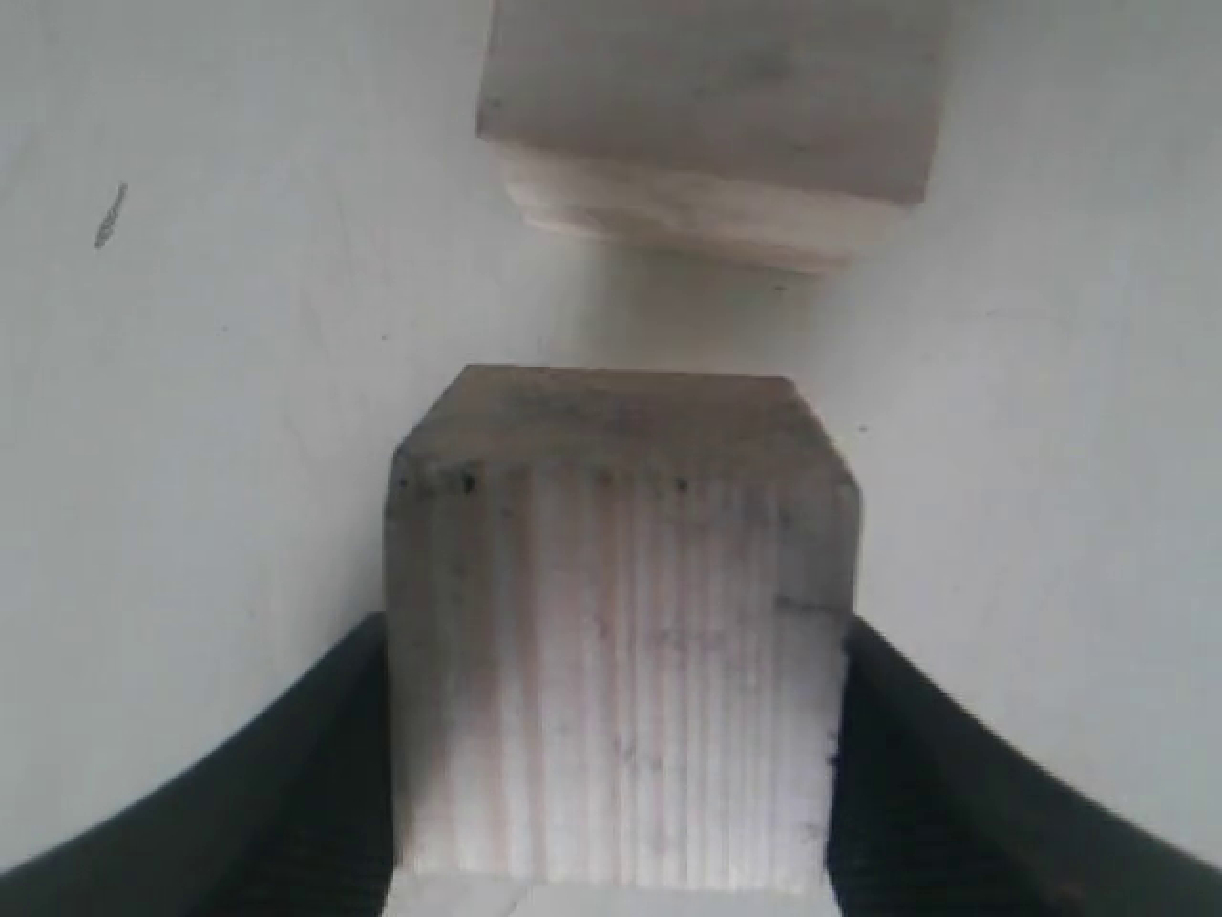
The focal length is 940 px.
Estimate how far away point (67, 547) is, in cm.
19.2
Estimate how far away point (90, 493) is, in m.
0.191
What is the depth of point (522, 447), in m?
0.093
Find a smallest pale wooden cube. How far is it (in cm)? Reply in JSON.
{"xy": [621, 549], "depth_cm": 9.0}
